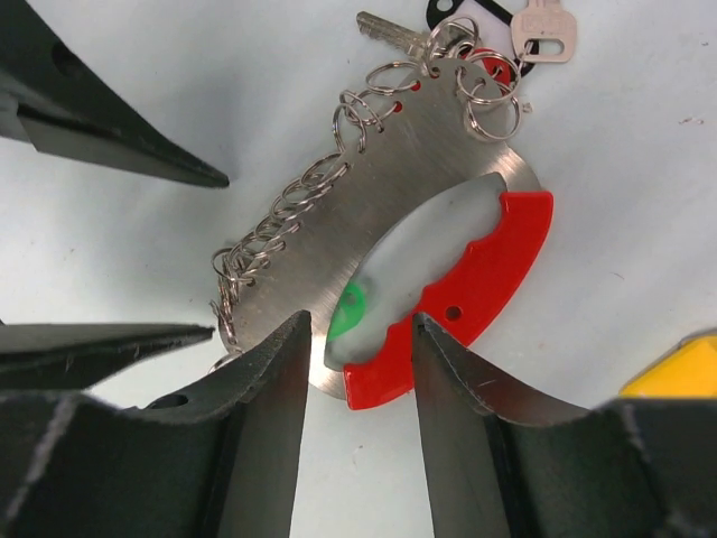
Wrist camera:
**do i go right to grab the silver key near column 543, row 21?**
Yes.

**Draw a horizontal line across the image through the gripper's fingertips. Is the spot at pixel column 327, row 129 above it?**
Yes.

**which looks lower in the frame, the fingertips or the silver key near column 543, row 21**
The fingertips.

